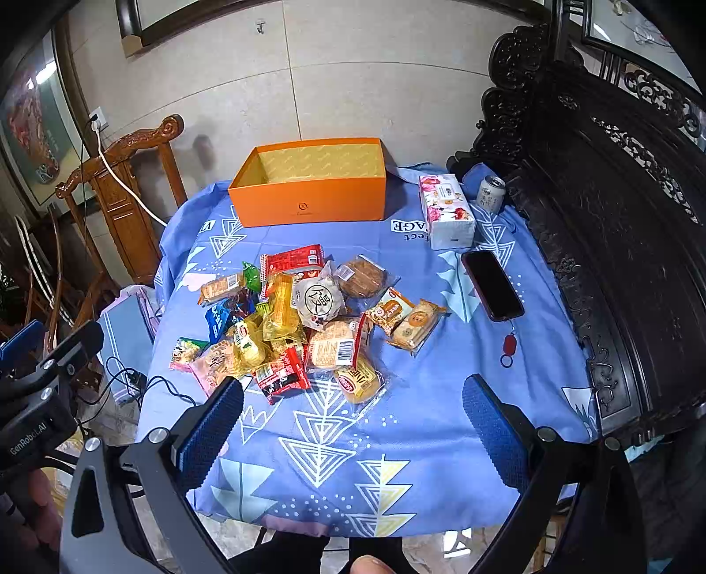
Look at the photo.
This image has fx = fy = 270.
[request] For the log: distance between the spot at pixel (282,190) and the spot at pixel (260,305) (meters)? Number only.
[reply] 0.245
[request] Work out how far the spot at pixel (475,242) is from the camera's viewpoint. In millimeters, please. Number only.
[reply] 536
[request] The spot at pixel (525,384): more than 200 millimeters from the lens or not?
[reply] yes
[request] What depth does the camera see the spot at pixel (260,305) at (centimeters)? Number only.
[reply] 44.2
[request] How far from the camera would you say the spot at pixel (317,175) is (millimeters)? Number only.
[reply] 703
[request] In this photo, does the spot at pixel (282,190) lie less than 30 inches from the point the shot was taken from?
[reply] yes
